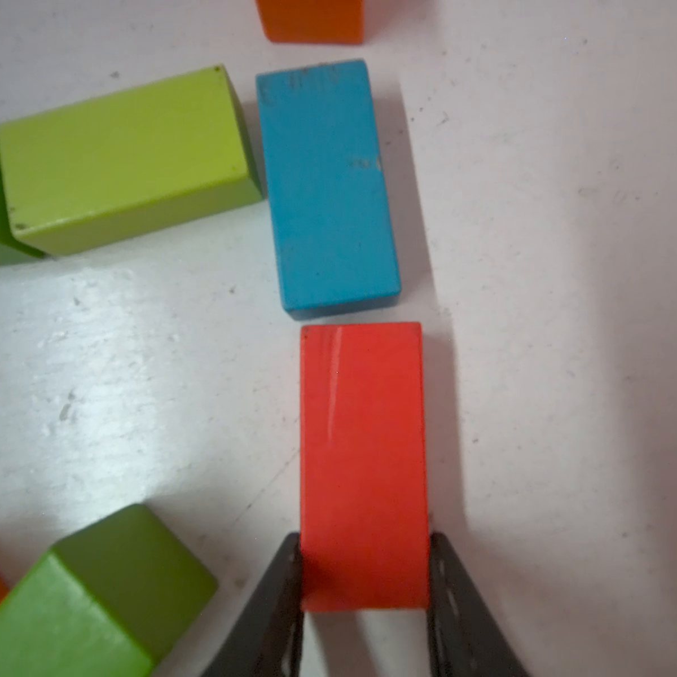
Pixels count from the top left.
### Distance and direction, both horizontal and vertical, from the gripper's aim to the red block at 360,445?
Move the gripper 0 centimeters to the left and 3 centimeters up.

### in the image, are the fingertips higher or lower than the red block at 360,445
The fingertips are lower in the image.

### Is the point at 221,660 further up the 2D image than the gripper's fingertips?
No.

